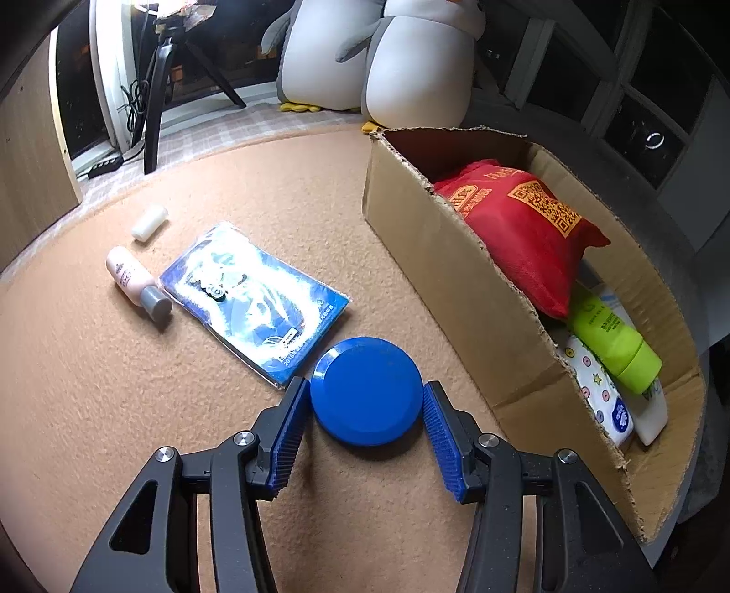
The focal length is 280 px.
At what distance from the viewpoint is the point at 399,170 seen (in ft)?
0.44

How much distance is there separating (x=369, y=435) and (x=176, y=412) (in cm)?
9.6

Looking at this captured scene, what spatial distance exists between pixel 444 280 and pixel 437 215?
33mm

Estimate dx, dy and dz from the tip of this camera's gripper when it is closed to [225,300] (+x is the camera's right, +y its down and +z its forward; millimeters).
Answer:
(-76, -40, 8)

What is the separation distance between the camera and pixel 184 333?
13.2cm

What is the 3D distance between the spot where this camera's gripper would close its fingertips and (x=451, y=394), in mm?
45

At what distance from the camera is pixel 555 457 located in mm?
64

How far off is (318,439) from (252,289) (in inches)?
3.35

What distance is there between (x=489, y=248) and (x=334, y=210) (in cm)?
11.7

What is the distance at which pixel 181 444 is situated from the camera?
0.336ft

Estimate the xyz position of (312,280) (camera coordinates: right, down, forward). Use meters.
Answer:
(-0.030, -0.017, 0.152)

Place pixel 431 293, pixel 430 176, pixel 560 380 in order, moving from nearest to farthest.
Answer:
pixel 560 380 → pixel 431 293 → pixel 430 176

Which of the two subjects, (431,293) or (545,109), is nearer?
(431,293)

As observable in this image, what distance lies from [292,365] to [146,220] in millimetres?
166

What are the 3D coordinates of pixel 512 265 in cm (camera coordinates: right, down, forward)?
(6.7, -2.1, 11.6)

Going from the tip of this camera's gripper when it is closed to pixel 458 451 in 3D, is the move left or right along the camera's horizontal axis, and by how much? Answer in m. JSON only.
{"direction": "right", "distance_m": 0.029}

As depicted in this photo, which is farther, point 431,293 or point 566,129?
point 566,129

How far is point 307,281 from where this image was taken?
0.15 meters

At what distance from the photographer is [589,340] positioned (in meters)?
0.12

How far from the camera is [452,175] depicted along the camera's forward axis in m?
0.18

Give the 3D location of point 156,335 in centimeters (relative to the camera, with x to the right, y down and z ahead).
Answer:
(-12.1, 1.4, 12.8)

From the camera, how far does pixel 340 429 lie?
111mm

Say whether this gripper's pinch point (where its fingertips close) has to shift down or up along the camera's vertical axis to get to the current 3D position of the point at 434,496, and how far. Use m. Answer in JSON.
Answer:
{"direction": "down", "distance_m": 0.052}

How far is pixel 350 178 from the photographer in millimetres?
219

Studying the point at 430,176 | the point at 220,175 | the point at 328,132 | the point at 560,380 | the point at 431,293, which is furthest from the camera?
the point at 328,132

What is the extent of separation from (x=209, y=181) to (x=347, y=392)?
217mm

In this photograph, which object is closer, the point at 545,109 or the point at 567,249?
the point at 567,249
